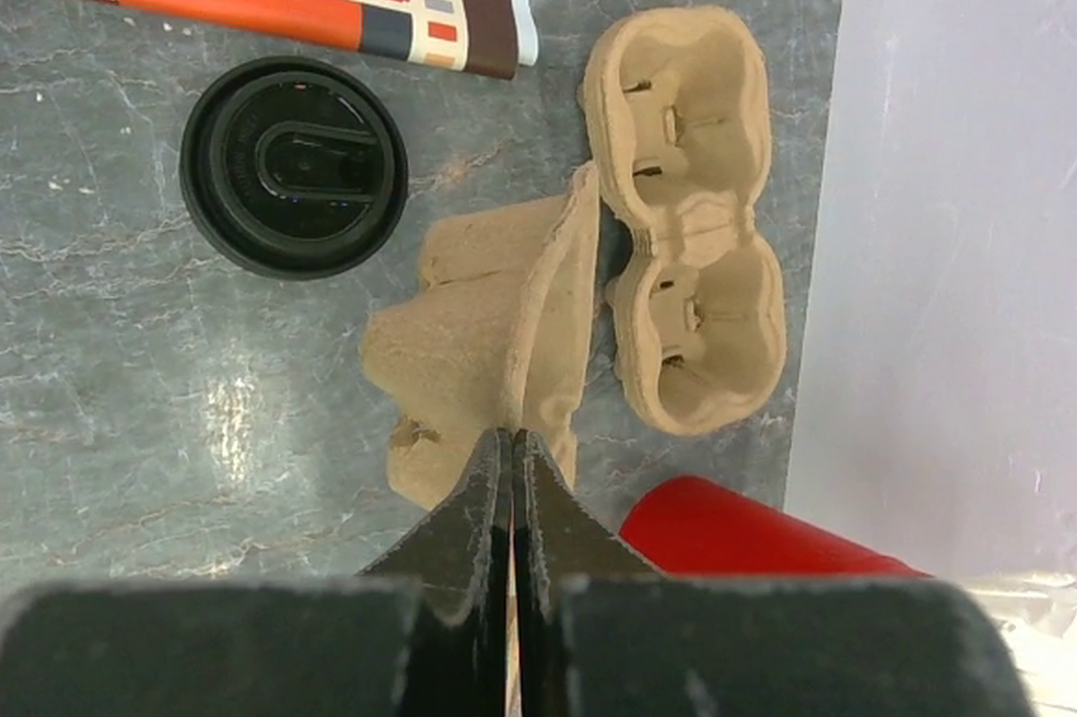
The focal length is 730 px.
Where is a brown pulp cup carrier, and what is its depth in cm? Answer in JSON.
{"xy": [677, 91], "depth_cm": 39.3}
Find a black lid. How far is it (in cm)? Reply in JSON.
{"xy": [293, 156], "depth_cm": 28.1}
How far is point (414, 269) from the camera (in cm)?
35.5
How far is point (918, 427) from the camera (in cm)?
47.9
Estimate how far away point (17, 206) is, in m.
0.274
